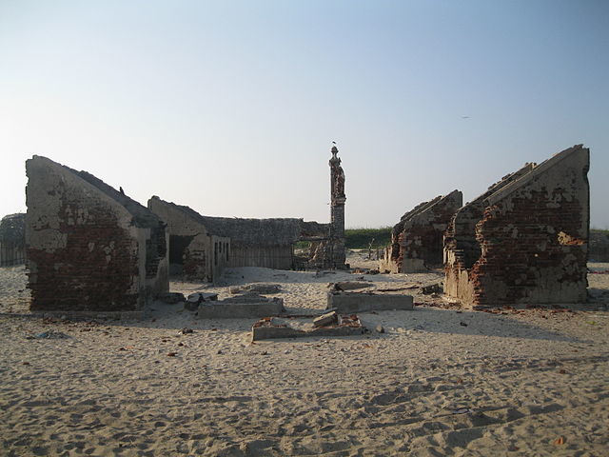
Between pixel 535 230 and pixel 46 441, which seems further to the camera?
pixel 535 230

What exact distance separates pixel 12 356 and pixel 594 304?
1122 cm

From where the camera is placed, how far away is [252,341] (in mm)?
7840

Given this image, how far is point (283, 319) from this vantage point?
31.7 ft

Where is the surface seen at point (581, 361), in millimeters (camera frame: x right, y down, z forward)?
(3764, 1801, 6363)

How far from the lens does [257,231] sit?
88.2 feet

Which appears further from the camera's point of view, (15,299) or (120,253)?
(15,299)

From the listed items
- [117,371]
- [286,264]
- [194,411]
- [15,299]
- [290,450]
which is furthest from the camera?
[286,264]

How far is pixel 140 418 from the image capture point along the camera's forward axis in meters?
4.70

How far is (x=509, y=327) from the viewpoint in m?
8.49

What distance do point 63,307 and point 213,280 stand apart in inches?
315

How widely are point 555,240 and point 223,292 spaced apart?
9348mm

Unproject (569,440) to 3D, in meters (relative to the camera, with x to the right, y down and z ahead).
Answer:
(2.37, 1.90, 4.20)

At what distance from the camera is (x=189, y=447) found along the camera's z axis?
4133 mm

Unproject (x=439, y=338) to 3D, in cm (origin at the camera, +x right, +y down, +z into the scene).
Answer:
(222, 181, 773)

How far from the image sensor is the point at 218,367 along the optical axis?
640cm

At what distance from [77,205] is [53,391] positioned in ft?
19.0

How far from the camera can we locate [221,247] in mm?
20812

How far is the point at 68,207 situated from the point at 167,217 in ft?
25.6

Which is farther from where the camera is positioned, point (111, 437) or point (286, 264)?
point (286, 264)

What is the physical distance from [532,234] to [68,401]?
9579 mm

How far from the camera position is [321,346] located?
7.37m

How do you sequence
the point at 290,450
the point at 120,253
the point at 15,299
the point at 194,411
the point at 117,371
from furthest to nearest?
the point at 15,299
the point at 120,253
the point at 117,371
the point at 194,411
the point at 290,450
